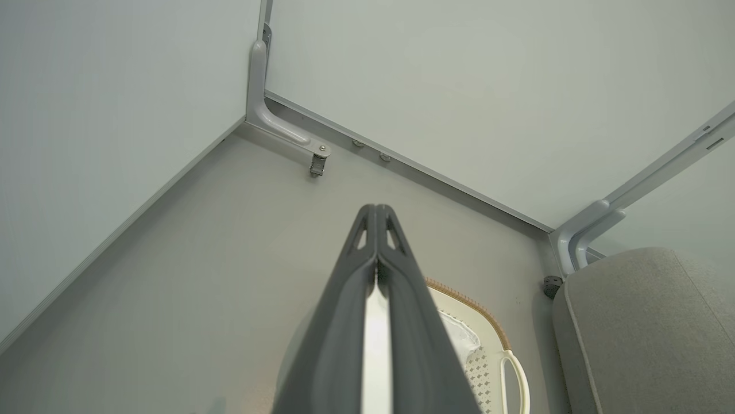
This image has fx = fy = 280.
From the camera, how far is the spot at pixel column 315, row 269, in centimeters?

It's roughly 55.4 cm from the lens.

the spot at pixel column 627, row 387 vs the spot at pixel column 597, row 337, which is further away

It would be the spot at pixel column 597, row 337.

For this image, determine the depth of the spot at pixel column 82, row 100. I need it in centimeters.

Looks like 25.5 cm.

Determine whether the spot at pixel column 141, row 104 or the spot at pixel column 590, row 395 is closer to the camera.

Going with the spot at pixel column 141, row 104.

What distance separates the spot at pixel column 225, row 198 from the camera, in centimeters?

Depth: 57.8 cm.

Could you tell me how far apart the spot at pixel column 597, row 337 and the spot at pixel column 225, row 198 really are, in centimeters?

78.1 cm

